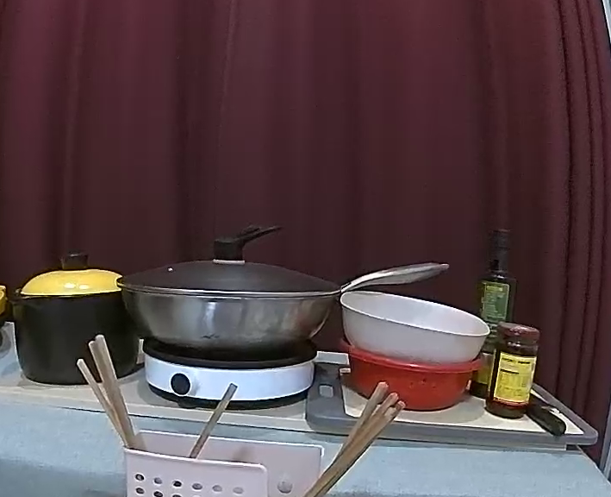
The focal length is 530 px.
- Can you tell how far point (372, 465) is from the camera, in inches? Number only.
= 23.6
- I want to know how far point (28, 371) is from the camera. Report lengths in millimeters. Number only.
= 754
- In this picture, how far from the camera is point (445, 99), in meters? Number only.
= 1.093
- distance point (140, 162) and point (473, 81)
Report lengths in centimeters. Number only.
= 75.9
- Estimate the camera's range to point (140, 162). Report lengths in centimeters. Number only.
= 115.3
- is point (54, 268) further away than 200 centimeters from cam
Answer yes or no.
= no
